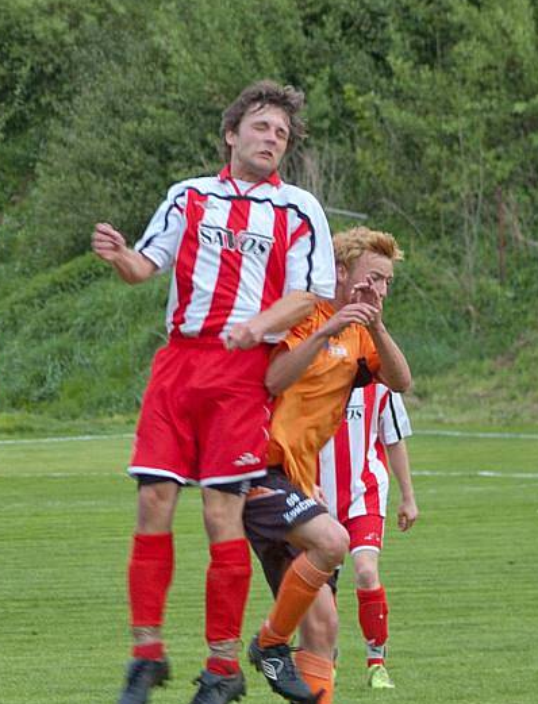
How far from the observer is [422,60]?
78.8m

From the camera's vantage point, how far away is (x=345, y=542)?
498 inches

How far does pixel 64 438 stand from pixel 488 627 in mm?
38402

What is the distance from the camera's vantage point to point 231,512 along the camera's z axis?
1251cm

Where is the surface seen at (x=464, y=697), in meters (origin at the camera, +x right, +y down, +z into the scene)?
(0.89, 1.58, 16.81)

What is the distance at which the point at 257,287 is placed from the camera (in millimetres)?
12370

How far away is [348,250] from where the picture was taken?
1343 cm

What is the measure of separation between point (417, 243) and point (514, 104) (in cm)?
341

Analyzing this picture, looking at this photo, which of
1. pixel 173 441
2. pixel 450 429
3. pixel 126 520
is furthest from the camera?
pixel 450 429

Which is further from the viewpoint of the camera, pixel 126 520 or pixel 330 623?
pixel 126 520

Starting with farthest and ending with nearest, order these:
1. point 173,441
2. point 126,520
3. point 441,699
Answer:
point 126,520
point 441,699
point 173,441

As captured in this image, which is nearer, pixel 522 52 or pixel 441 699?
pixel 441 699

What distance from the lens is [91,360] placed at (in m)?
72.7

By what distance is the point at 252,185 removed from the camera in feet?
41.5

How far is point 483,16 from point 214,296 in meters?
63.0

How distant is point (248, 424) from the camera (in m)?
12.3

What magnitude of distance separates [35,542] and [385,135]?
4514 cm

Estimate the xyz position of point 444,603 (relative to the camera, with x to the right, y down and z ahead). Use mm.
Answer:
(1152, 1655, 24228)

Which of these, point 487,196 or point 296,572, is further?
point 487,196

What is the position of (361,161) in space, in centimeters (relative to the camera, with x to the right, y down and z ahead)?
(192, -394, 7620)

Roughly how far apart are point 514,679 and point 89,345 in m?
56.2

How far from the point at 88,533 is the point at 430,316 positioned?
35255 millimetres

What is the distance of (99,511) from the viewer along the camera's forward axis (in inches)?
1493
